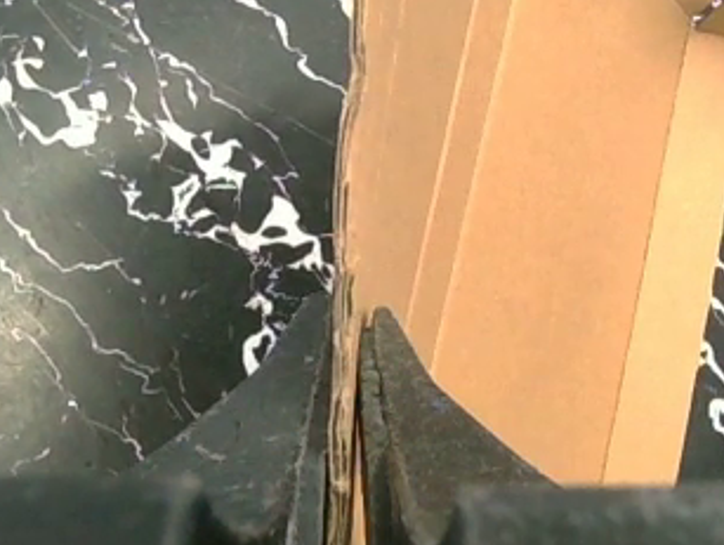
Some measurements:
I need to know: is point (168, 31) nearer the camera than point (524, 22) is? No
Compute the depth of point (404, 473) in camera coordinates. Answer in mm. 82 mm
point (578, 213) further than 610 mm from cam No
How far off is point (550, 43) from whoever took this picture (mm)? 292 mm
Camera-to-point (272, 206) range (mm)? 359 mm
